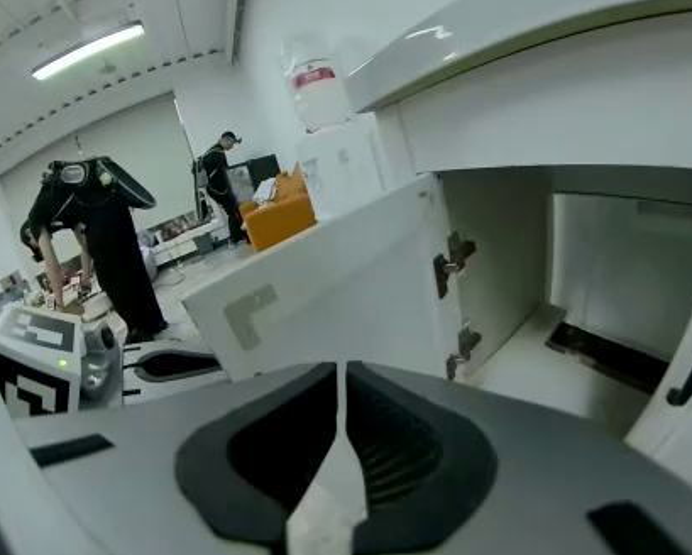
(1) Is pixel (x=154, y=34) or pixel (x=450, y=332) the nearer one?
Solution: pixel (x=450, y=332)
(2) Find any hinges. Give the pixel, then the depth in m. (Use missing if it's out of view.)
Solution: (x=450, y=261), 0.33 metres
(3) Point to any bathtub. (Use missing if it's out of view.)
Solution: missing
